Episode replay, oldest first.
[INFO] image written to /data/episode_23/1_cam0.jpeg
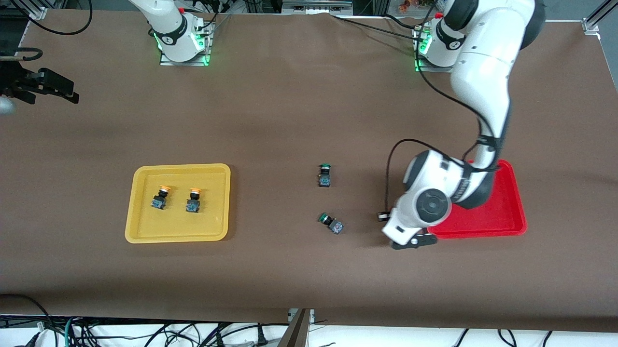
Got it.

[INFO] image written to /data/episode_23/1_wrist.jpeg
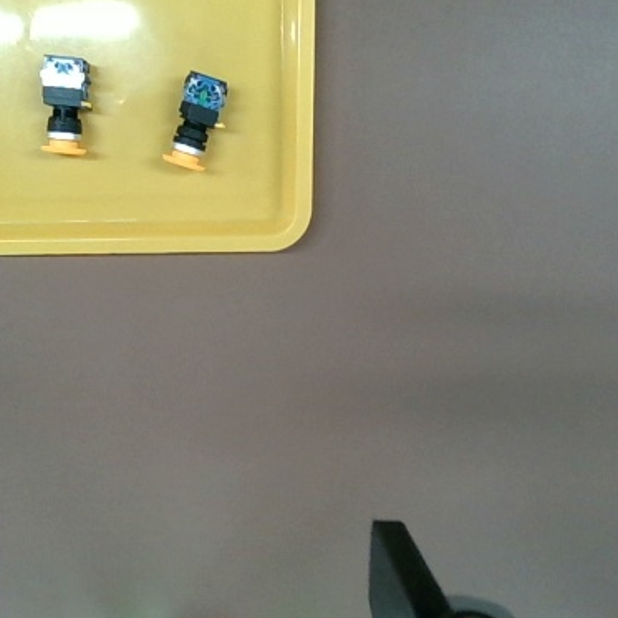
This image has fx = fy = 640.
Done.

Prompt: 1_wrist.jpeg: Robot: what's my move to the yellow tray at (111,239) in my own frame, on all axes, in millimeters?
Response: Left 92mm / up 66mm / forward 422mm.

